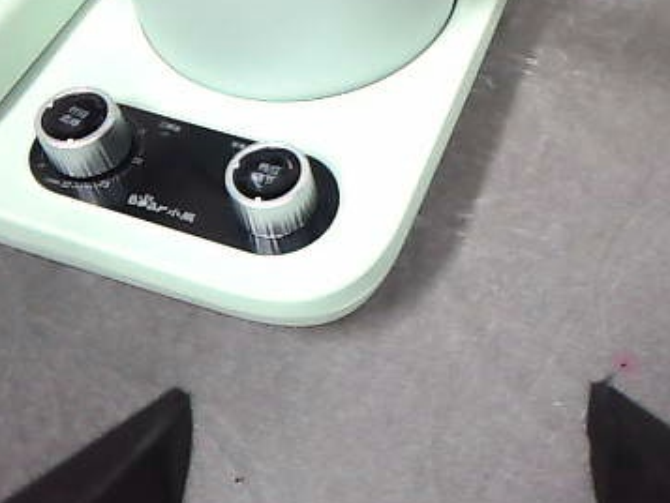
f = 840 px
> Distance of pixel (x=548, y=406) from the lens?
34.1 cm
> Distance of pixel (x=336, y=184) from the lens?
34.1 cm
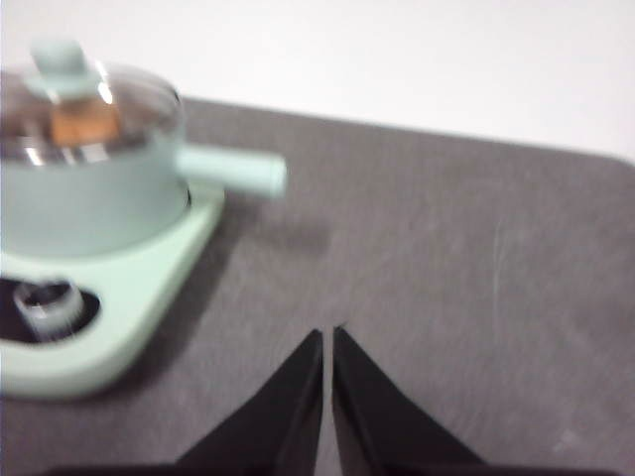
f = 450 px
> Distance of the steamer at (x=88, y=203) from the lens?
29.9 cm
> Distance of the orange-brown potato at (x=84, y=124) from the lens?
32.2 cm
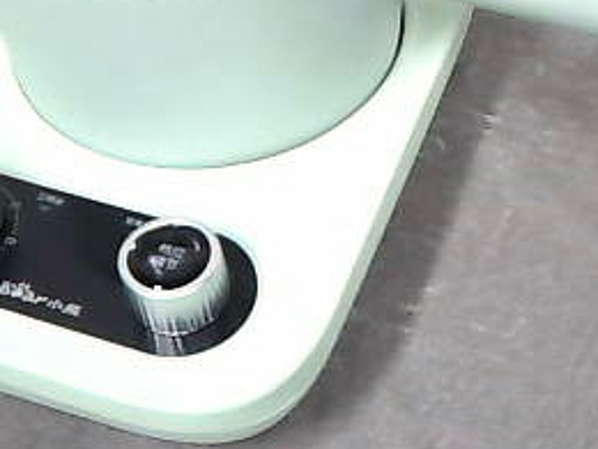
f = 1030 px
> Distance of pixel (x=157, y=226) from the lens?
33.2 cm
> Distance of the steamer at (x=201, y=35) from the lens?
32.7 cm
